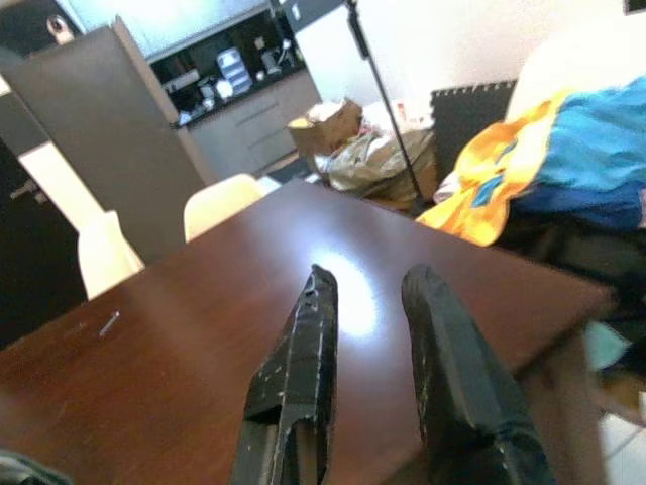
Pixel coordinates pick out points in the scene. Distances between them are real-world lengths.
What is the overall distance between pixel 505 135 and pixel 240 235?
52.8 cm

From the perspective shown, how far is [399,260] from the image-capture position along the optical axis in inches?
17.94

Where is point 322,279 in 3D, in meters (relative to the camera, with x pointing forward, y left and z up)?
(0.098, 0.001, -0.009)

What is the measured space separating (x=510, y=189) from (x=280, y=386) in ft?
1.906

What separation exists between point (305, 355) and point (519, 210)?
0.612 metres

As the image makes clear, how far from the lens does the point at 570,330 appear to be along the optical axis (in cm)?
29.1

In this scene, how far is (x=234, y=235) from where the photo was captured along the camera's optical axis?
80.7cm

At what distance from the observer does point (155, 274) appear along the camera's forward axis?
806 mm

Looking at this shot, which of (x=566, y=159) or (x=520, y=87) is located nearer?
(x=566, y=159)

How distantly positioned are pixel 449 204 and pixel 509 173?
159mm

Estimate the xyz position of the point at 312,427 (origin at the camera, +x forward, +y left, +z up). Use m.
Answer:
(0.061, 0.002, -0.028)

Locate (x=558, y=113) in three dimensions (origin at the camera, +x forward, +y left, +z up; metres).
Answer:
(0.609, -0.350, 0.192)

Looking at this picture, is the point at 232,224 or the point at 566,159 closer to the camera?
the point at 566,159

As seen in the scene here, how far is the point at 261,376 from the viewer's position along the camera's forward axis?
71 mm

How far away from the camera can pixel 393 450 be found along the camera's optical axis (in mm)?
264

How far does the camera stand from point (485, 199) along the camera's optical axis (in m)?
0.637

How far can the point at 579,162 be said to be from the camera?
526 mm

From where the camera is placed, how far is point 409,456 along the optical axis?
25.9 centimetres

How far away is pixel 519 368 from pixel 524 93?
0.742m

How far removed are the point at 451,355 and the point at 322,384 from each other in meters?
0.023
